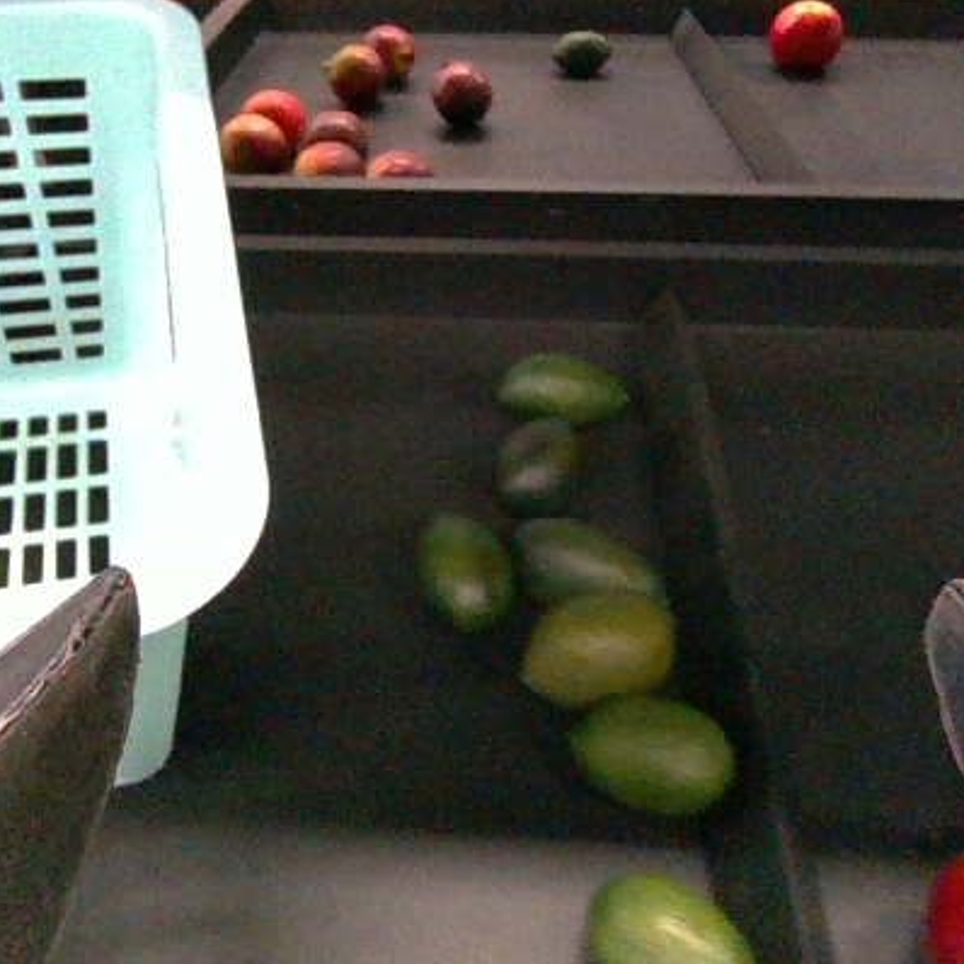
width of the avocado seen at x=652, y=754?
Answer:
5.5 centimetres.
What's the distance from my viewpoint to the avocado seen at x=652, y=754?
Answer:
46.8 centimetres.
